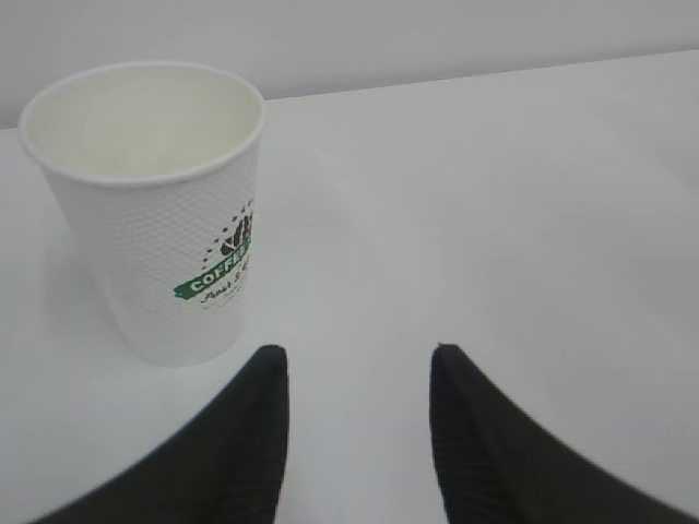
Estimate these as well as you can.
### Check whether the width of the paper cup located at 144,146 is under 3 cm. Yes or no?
no

